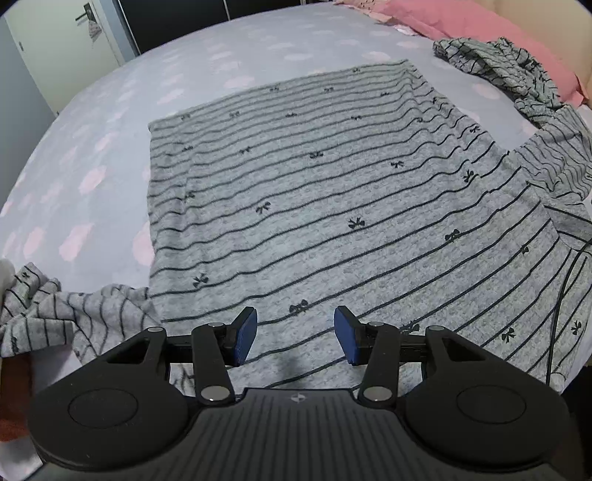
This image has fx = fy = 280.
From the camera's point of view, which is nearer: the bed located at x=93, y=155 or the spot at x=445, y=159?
The spot at x=445, y=159

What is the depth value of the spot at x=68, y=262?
31.5 cm

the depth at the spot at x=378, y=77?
45.0 cm

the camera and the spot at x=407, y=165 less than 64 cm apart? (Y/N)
Y

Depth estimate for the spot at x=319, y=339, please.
22.5 cm

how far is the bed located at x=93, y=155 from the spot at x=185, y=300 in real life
49.0 cm

